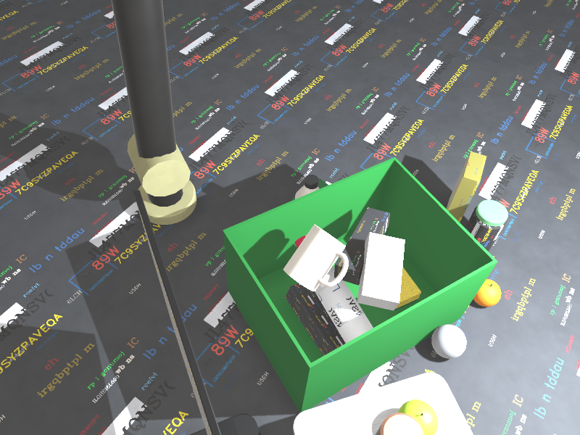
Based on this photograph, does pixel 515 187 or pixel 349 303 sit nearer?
pixel 349 303

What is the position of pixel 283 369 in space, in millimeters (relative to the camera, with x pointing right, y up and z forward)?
(-13, -279, 937)

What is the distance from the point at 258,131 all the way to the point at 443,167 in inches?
20.22

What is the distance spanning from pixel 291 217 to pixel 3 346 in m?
0.62

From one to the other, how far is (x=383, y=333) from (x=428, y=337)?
239 millimetres

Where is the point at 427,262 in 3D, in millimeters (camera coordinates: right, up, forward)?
(298, -97, 1106)

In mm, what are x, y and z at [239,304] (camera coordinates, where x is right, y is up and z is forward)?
(-104, -181, 1057)

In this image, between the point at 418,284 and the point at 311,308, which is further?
the point at 418,284

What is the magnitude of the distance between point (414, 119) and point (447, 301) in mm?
711

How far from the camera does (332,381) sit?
35.60 inches

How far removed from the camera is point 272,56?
1.65 m

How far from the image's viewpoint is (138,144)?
1062 millimetres

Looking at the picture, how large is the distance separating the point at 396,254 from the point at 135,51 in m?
0.59

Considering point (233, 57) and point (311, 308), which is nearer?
point (311, 308)

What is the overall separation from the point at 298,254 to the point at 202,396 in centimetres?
46.4

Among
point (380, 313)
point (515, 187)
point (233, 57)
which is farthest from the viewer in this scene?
point (233, 57)

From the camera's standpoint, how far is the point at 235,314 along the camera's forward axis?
3.516 feet

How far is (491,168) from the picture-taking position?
137.7 centimetres

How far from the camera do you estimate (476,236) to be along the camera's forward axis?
45.30 inches

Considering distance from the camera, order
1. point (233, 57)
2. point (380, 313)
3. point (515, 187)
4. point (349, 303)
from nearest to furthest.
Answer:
1. point (349, 303)
2. point (380, 313)
3. point (515, 187)
4. point (233, 57)

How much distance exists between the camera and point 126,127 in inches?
55.57

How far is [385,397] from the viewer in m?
0.91

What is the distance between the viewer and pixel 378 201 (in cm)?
116.6
